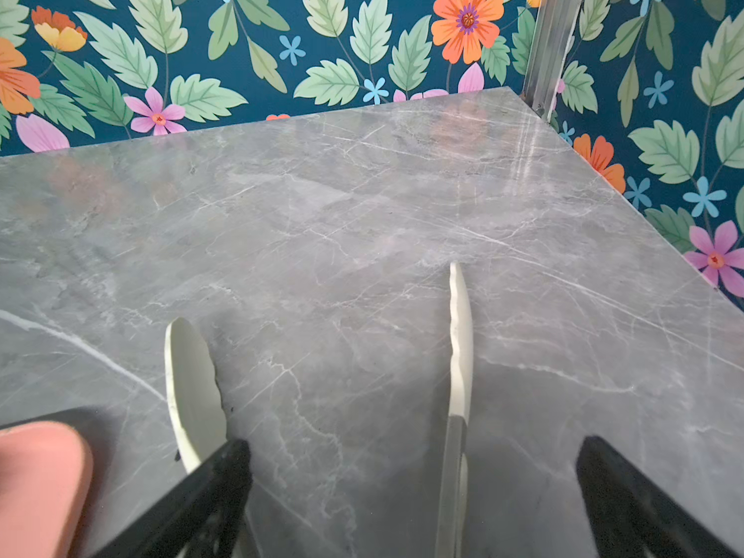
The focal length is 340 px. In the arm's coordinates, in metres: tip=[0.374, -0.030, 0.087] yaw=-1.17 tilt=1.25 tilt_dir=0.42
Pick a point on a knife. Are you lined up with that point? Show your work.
Knife: pixel (451, 514)
Going straight down, the gripper lands at: (417, 514)
Offset right in the image ~ 0.015 m
Offset up in the image ~ -0.001 m
Image right, in the arm's axes = (cos(yaw), sin(yaw)) = (cos(-1.17), sin(-1.17)) = (0.390, -0.921)
Image up, in the arm's axes = (-sin(yaw), cos(yaw)) = (0.921, 0.390)
Move = offset right * image right + offset up * image up = 0.015 * (0.390, -0.921) + (-0.001) * (0.921, 0.390) = (0.005, -0.014) m
New position = tip + move = (0.374, -0.030) + (0.005, -0.014) = (0.379, -0.044) m
Length of the move = sqrt(0.005**2 + (-0.014)**2) = 0.015 m
Lined up (within 0.02 m)? 0.015 < 0.02, so yes
